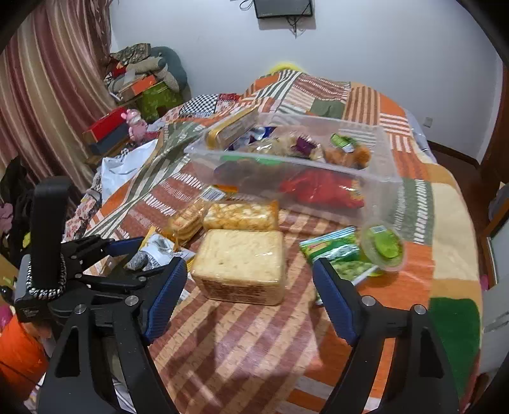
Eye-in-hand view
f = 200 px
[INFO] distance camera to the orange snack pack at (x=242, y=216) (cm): 18.6
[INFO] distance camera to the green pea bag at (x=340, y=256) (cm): 16.1
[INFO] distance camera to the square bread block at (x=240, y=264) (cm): 15.2
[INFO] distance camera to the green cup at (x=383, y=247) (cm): 14.7
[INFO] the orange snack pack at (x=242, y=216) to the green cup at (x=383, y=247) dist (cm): 13.8
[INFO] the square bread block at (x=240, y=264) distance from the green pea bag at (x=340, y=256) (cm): 9.0
